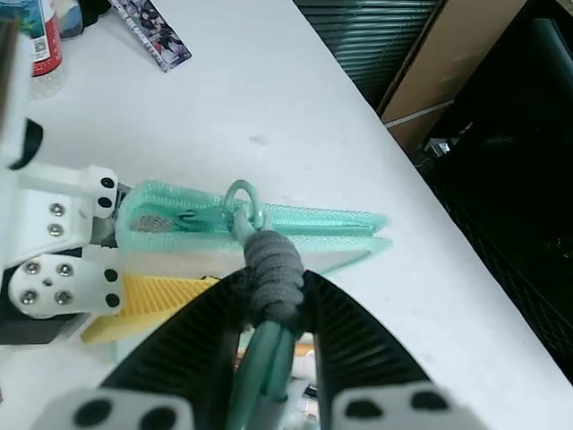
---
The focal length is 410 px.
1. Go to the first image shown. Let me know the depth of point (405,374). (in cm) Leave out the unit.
9.1
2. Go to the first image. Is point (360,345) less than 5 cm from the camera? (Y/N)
N
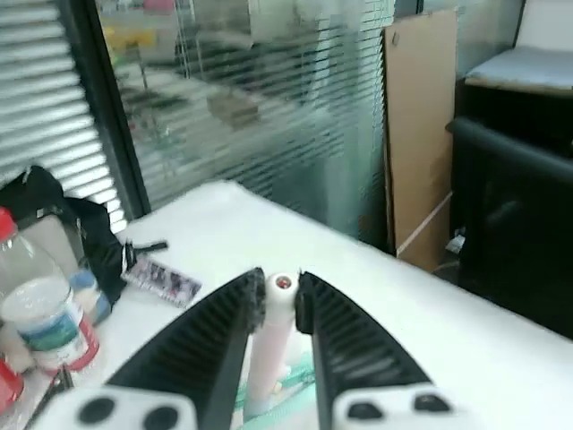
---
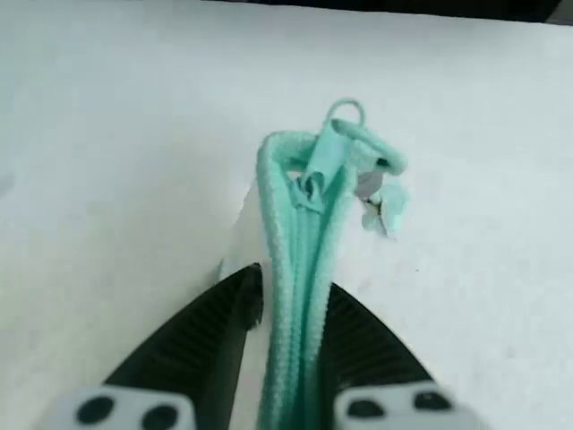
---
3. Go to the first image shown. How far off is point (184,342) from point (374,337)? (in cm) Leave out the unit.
4.7
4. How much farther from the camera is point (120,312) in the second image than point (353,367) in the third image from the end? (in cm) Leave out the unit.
46.6
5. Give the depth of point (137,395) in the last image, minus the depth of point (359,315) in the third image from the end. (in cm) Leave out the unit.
-3.2
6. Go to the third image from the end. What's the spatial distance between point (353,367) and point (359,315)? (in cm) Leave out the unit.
2.0
